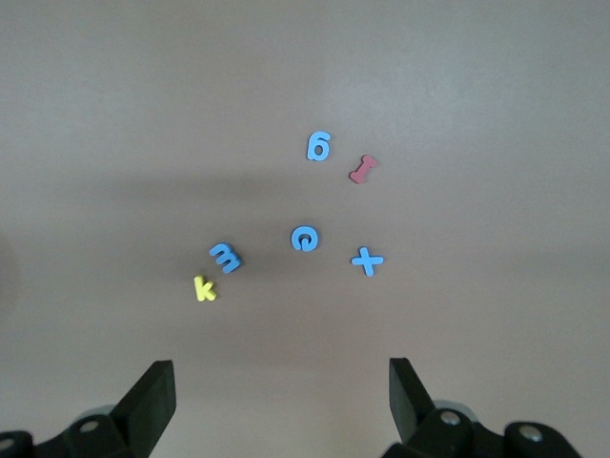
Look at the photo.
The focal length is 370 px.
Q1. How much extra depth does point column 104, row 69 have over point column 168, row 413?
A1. The front-to-back separation from point column 168, row 413 back to point column 104, row 69 is 29.7 centimeters.

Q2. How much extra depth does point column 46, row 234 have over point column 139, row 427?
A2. The front-to-back separation from point column 139, row 427 back to point column 46, row 234 is 37.7 centimeters.

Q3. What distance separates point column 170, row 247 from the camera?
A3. Seen from the camera, point column 170, row 247 lies at a depth of 49.6 centimeters.

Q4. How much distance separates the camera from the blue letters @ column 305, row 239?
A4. The range from the camera to the blue letters @ column 305, row 239 is 48.2 centimeters.

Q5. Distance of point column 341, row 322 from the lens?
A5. Point column 341, row 322 sits 51.2 centimeters from the camera.

